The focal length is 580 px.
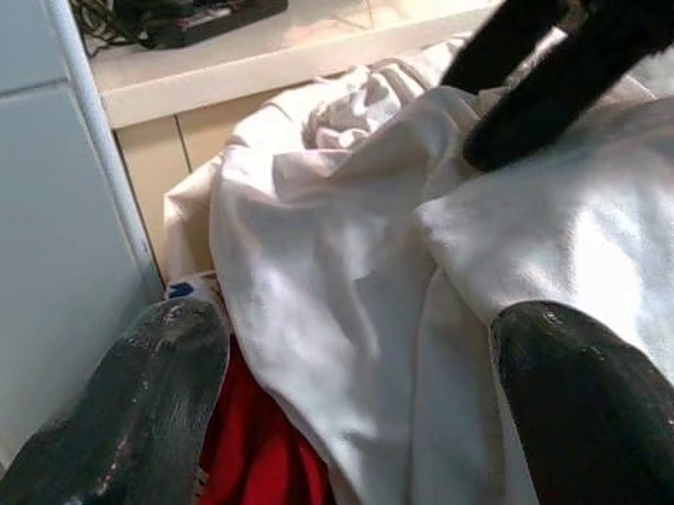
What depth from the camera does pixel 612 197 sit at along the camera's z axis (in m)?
0.212

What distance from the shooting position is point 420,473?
0.224m

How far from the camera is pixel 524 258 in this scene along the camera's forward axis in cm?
20.4

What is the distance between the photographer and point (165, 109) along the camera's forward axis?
56.6 cm

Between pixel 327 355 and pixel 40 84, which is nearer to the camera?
pixel 327 355

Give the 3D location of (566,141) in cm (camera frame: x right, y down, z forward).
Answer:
(9.2, -4.5, 23.7)

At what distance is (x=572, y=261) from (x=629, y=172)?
0.156 feet

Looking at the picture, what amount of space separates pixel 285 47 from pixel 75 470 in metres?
0.613

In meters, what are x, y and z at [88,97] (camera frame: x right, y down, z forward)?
(-0.133, -0.083, 0.305)

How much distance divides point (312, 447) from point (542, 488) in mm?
162

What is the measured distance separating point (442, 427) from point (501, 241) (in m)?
0.075

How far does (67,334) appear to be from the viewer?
357mm

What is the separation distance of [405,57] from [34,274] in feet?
0.858

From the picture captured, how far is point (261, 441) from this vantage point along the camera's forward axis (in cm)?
24.1

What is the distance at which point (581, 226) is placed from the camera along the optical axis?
20.6 centimetres

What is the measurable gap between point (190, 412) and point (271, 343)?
0.174 metres

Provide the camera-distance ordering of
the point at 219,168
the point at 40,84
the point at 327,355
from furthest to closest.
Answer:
the point at 219,168 > the point at 40,84 > the point at 327,355

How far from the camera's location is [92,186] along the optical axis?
0.325 meters

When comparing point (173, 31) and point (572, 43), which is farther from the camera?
point (173, 31)

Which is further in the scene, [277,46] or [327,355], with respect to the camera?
[277,46]

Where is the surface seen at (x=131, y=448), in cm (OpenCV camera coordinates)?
(-2.2, 2.1, 6.0)

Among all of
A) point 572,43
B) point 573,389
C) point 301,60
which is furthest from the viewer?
point 301,60

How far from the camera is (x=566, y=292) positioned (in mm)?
192
